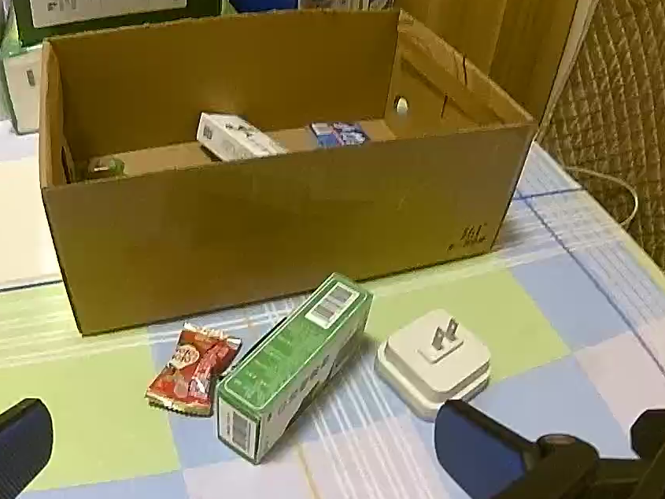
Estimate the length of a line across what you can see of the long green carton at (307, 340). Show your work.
Real size: about 12.6 cm
Endpoints: (222, 443), (356, 283)
Size in pixels = sqrt((356 - 222)^2 + (443 - 283)^2) = 209 px
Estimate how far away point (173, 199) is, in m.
0.332
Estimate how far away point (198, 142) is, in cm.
55.5
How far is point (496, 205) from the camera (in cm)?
42.5
